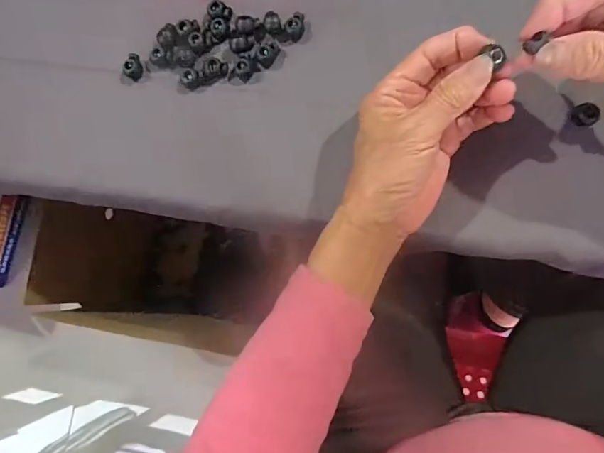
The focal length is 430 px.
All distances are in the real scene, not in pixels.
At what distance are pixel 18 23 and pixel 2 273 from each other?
2.290ft

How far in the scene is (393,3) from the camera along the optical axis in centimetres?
40.1

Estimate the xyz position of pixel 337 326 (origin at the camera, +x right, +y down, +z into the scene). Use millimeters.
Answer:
(23, 64, 277)

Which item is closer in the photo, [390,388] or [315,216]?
[315,216]

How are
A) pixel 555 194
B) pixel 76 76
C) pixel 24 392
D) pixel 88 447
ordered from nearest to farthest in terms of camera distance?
pixel 555 194 < pixel 76 76 < pixel 88 447 < pixel 24 392

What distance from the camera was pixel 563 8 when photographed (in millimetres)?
218

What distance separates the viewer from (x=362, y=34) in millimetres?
415

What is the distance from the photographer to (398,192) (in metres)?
0.25

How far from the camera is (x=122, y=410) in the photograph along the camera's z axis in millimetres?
2079

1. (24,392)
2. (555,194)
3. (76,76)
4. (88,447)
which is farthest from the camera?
(24,392)

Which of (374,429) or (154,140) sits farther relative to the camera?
(154,140)

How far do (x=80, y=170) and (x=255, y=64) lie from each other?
9.46 inches

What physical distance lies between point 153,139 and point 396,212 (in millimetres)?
381

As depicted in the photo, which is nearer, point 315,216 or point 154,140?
point 315,216

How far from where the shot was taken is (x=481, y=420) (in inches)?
14.22

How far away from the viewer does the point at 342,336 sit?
28.1 cm

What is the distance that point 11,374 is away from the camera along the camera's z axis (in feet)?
6.81

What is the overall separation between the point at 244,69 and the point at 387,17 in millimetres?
165

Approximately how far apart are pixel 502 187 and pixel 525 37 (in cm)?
9.9

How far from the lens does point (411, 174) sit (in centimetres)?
24.9

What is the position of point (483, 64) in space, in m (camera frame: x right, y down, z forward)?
(0.101, -0.090, 0.240)

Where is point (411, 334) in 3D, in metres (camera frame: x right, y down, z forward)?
(0.106, 0.104, 0.415)

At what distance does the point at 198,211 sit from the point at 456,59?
0.22 m
